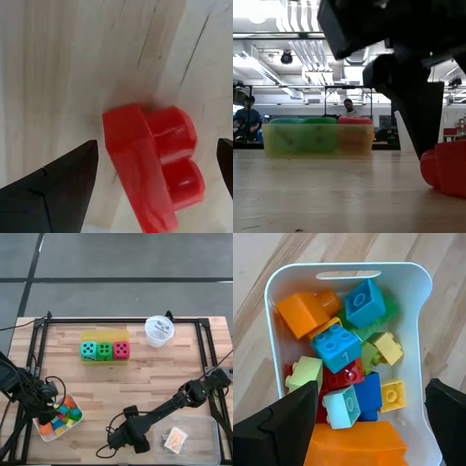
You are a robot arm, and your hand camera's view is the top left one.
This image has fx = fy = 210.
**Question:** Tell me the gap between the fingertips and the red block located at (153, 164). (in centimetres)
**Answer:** I estimate 2.4 centimetres.

